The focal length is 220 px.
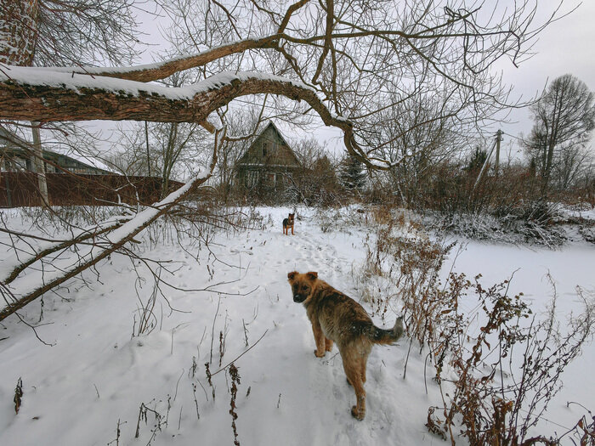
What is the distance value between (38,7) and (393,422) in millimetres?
5868

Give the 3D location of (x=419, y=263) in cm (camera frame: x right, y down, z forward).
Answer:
(216, 72, 396)

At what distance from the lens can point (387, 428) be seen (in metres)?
1.63

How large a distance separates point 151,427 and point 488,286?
18.2 feet

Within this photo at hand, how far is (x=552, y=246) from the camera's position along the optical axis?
687 centimetres

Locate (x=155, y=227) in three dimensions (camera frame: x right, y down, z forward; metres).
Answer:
(-4.05, 0.12, 6.36)

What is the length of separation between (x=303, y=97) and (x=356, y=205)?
9.29m

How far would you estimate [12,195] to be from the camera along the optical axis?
10812 millimetres

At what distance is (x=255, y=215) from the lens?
8562 millimetres

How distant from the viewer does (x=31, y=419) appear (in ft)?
5.40

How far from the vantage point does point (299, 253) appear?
5.61 m

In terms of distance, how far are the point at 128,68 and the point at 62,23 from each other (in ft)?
9.41

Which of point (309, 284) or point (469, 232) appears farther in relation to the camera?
point (469, 232)

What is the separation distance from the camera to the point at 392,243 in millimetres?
5918

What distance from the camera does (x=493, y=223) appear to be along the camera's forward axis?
7836mm

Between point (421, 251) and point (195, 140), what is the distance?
786 centimetres

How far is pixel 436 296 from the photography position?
300cm

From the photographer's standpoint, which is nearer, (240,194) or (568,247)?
(568,247)

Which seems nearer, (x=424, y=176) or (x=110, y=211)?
(x=110, y=211)

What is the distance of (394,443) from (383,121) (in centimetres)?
393

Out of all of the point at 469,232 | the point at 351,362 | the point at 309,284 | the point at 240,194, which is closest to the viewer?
the point at 351,362

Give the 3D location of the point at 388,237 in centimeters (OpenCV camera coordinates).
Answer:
(251, 40, 621)

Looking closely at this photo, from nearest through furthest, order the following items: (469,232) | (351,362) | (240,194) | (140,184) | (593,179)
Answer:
(351,362) < (140,184) < (469,232) < (240,194) < (593,179)
